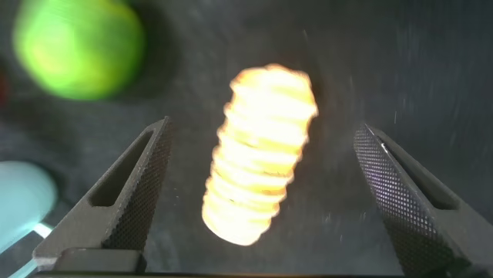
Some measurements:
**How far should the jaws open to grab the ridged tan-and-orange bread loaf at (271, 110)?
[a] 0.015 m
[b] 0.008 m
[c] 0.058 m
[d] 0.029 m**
[c] 0.058 m

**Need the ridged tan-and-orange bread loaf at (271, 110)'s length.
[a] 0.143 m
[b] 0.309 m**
[a] 0.143 m

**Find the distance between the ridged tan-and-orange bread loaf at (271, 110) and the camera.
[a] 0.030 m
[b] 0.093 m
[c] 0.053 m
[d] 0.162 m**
[d] 0.162 m

